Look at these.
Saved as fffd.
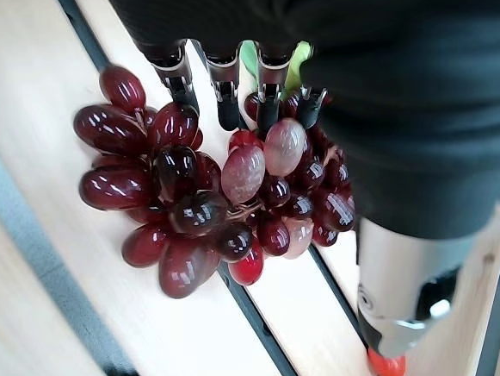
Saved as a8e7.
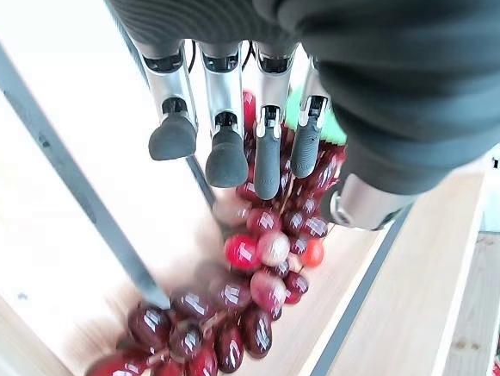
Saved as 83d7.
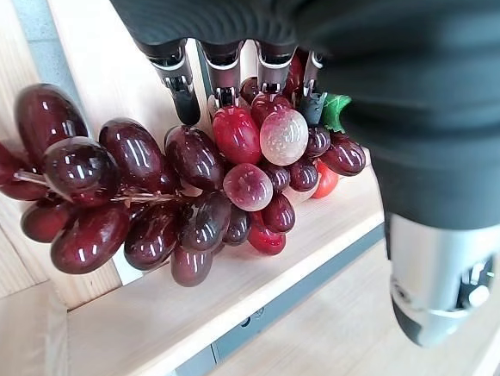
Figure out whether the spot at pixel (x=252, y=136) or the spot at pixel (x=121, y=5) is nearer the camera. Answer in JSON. {"answer": "spot at pixel (x=121, y=5)"}
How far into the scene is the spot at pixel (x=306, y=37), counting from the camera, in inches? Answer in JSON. {"answer_in": 2.3}
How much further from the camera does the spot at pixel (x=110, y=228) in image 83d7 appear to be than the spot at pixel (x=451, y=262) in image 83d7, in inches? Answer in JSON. {"answer_in": 2.8}
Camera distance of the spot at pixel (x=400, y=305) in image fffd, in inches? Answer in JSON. {"answer_in": 2.8}
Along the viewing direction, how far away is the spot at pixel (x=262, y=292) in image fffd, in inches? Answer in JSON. {"answer_in": 7.5}
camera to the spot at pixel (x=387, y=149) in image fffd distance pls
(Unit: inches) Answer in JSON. {"answer_in": 2.1}
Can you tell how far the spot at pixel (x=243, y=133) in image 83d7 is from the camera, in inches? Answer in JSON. {"answer_in": 6.1}
